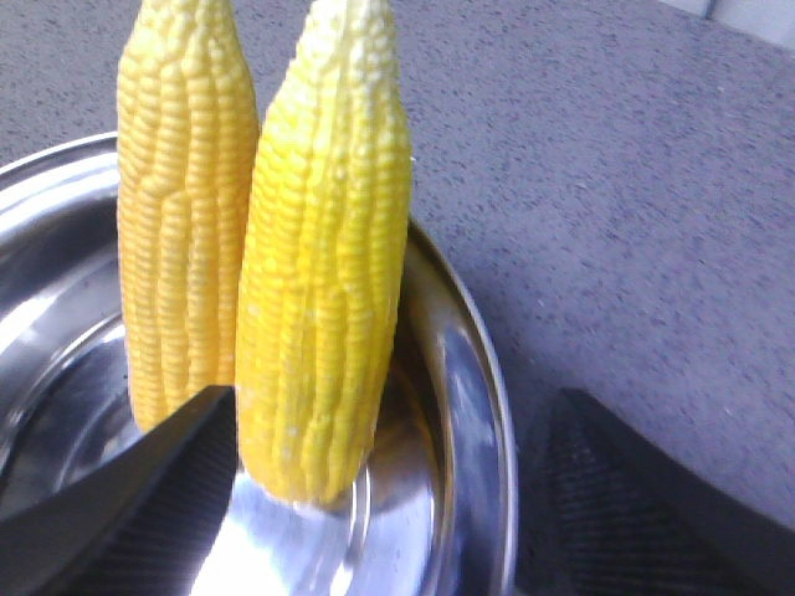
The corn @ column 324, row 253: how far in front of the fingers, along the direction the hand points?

Approx. 0.054 meters.

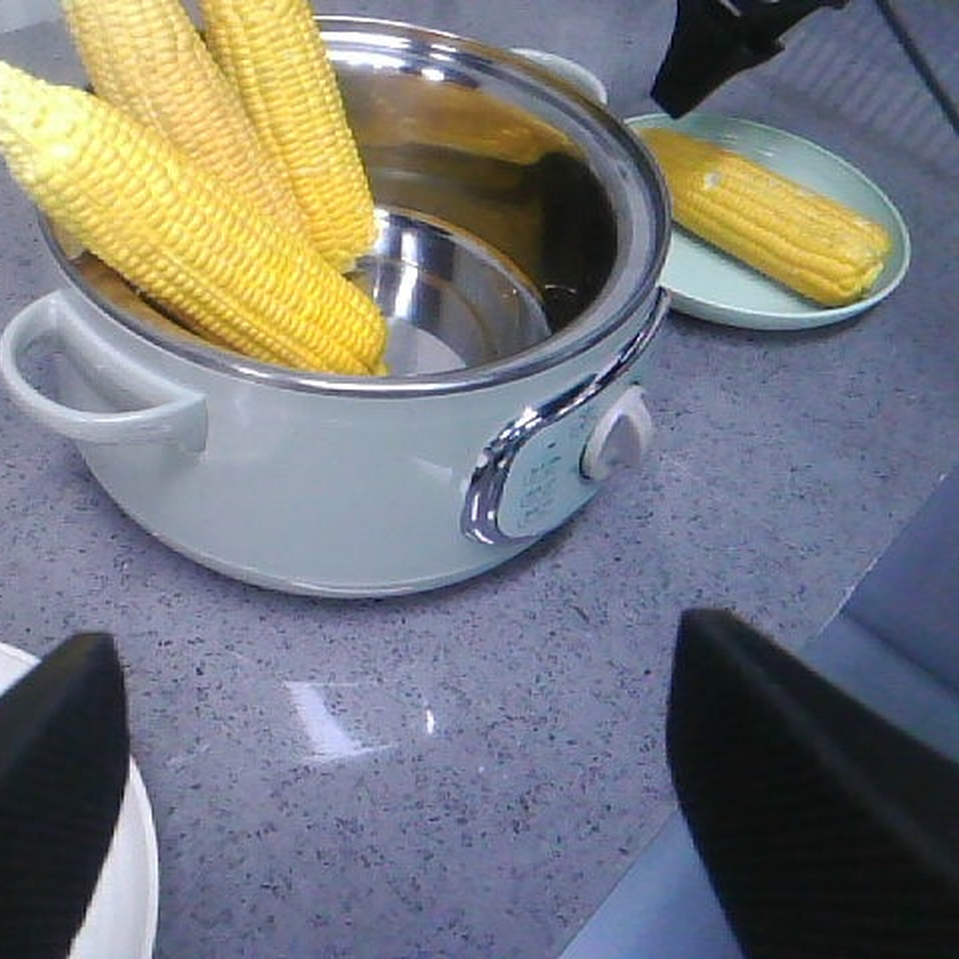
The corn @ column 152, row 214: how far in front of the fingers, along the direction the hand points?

Approx. 0.225 meters.

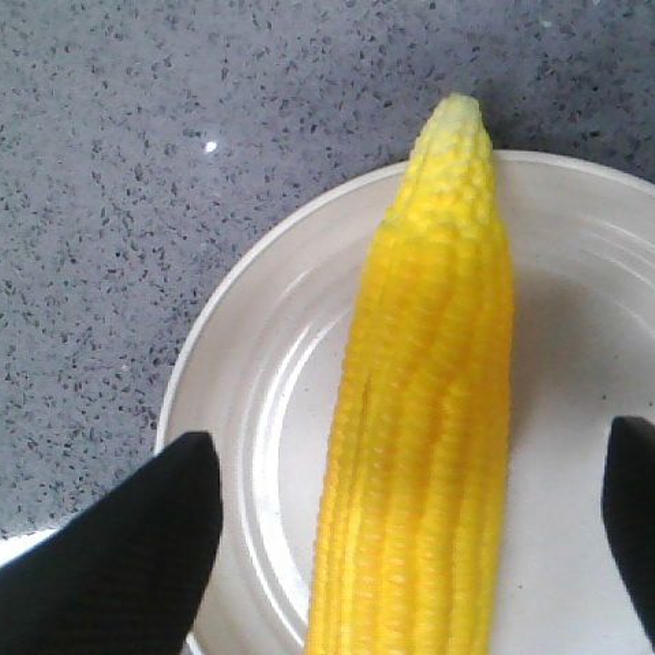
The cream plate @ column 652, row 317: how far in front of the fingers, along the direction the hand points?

Approx. 0.079 meters.

